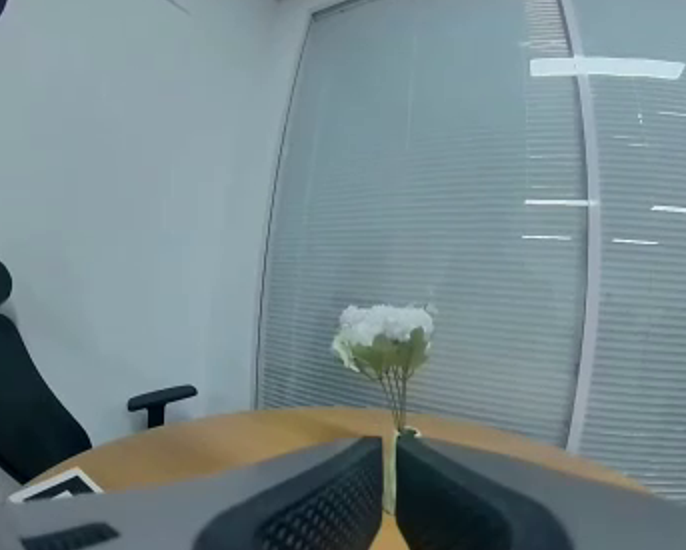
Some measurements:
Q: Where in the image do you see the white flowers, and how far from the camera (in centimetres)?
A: (387, 345), 34.0 centimetres
